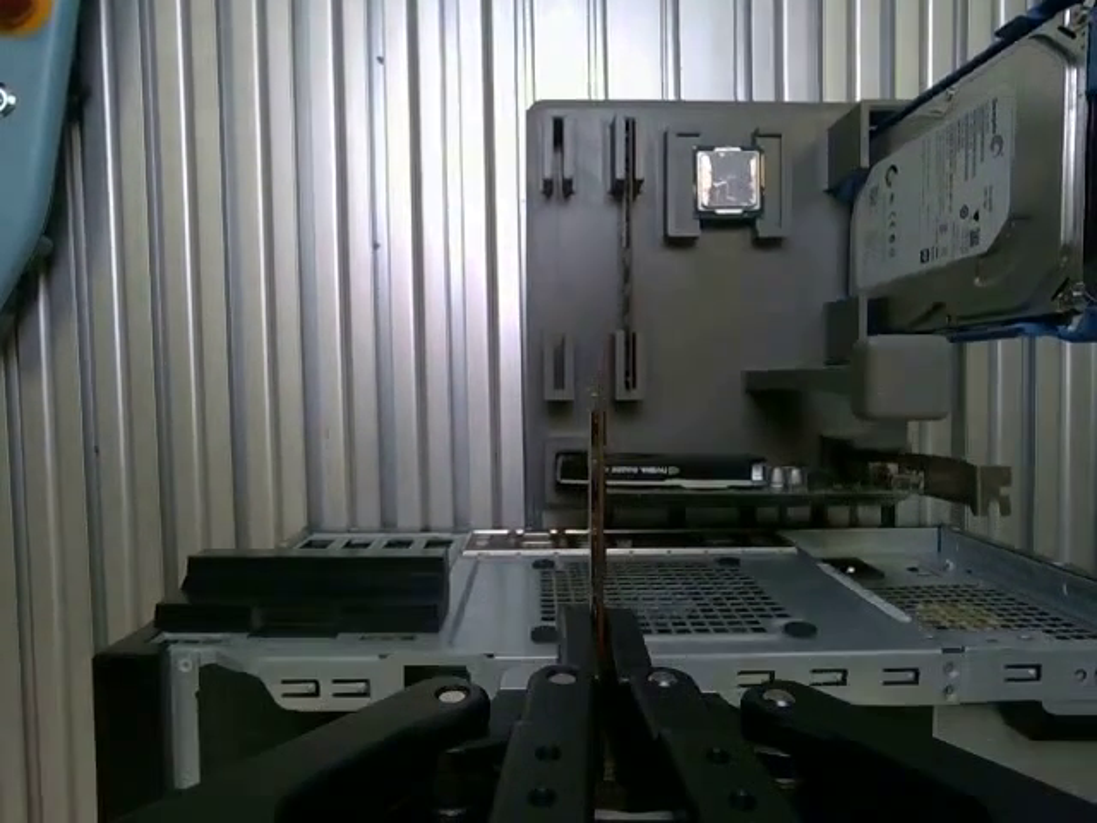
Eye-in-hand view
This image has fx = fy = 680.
For my lab report, what is the width of the processor chip at (729, 170)? Say it as you would aloud.
three centimetres
